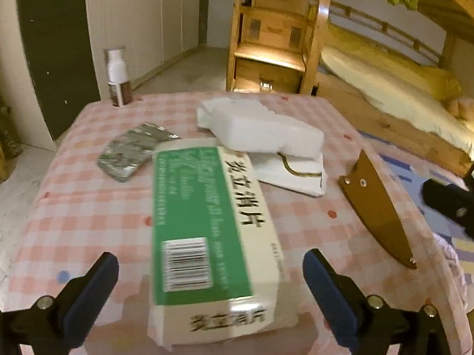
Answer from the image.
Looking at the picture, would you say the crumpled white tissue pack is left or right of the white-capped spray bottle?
right
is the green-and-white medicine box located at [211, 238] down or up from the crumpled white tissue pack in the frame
down
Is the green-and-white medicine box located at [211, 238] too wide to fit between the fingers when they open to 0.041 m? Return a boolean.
True
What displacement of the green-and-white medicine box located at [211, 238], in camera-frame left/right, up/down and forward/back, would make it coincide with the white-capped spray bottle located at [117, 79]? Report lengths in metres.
left: 0.132, up: 0.188, forward: 0.138
